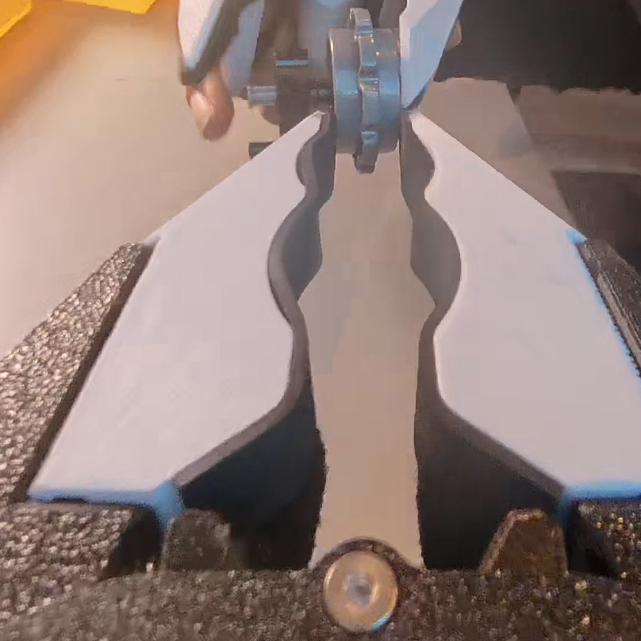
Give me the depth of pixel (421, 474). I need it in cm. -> About 24.2 cm.
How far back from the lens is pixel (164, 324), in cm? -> About 8.6 cm.
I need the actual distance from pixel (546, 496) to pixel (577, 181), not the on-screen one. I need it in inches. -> About 15.9 in.
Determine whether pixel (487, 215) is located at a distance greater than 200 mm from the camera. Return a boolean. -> False
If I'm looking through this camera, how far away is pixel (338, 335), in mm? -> About 282 mm.
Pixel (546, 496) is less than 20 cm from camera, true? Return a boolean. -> True
